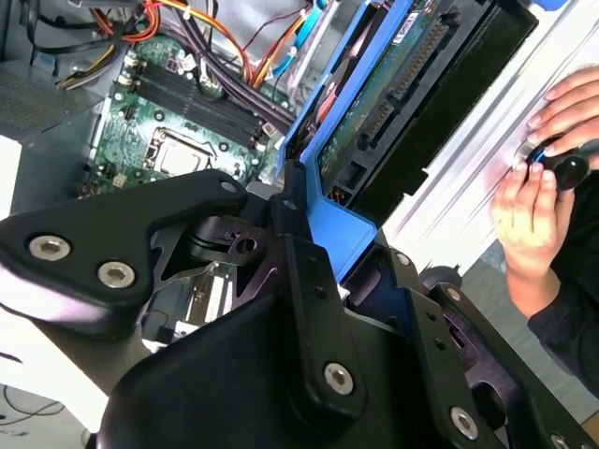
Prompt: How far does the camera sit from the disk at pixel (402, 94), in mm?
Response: 121 mm

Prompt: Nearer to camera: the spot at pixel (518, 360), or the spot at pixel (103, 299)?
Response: The spot at pixel (103, 299)

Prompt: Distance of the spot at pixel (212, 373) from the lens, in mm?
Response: 62 mm

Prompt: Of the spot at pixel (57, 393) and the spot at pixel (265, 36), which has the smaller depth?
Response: The spot at pixel (57, 393)

